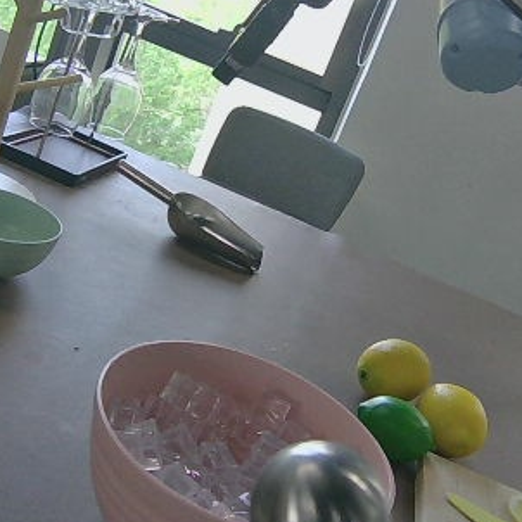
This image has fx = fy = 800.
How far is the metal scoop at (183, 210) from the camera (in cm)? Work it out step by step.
True size ≈ 24.0 cm
Edges: (120, 160), (256, 269)
Size in pixels = √((256 − 120)² + (269 − 160)²) = 174 px
Distance = focal length × true size / size in pixels = 800 × 24.0 / 174 = 110.3 cm
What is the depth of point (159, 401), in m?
0.565
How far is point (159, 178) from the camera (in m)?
1.300
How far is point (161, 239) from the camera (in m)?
1.044
